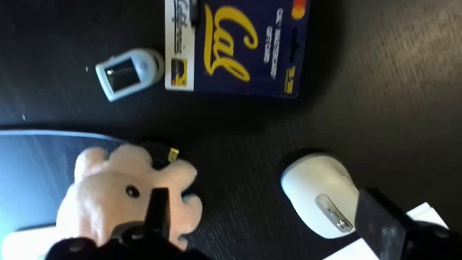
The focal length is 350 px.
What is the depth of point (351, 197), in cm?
32.5
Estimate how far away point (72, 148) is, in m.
0.420
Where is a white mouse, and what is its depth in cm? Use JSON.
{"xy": [319, 187], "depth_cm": 32.9}
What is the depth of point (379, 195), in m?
0.149
